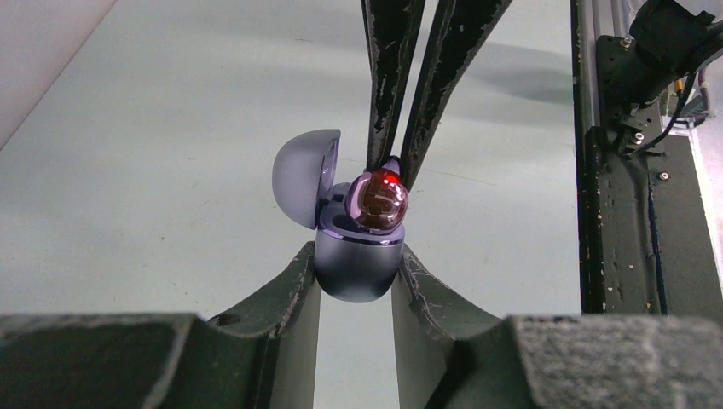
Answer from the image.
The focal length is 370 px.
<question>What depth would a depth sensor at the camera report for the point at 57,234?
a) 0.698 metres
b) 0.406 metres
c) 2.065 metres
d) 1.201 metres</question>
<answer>b</answer>
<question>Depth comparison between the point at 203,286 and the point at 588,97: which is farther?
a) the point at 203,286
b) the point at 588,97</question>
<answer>b</answer>
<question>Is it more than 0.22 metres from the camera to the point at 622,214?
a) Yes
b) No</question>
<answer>a</answer>
